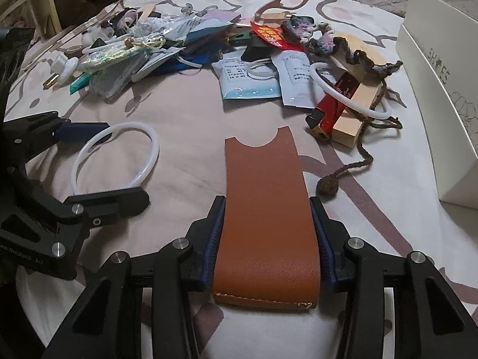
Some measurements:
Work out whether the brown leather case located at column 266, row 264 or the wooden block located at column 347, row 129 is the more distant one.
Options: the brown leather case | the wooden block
the wooden block
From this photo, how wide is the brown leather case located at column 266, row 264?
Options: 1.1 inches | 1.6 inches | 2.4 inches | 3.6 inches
1.6 inches
